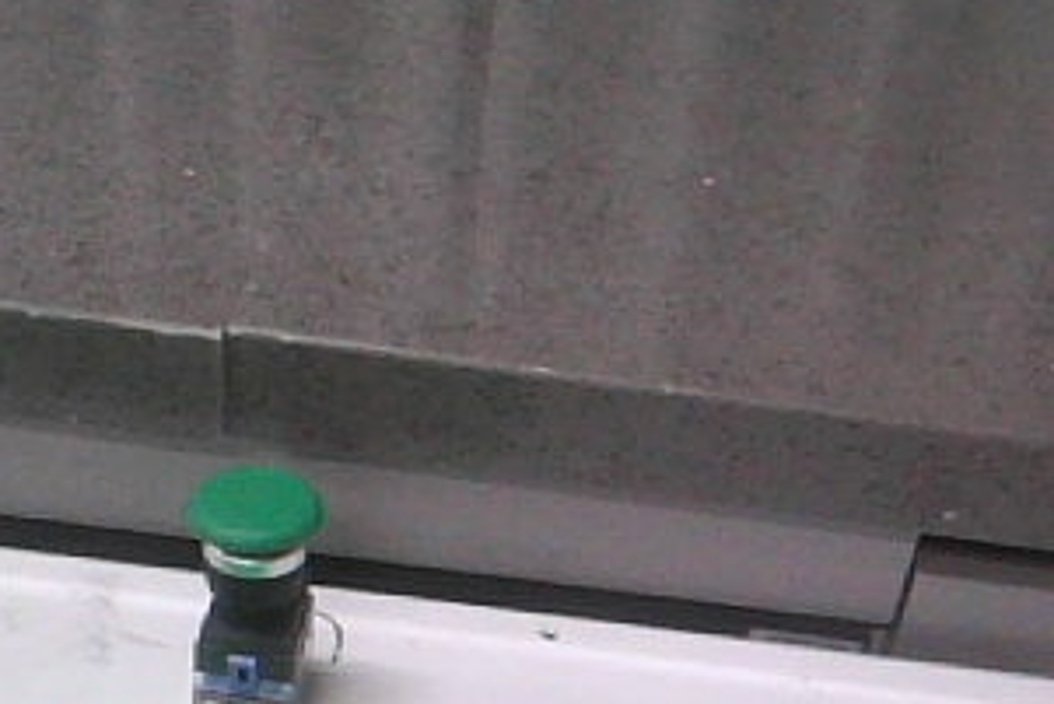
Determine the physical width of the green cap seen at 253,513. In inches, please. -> Close to 1.5 inches.
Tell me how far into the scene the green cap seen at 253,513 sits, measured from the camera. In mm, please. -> That's 482 millimeters.
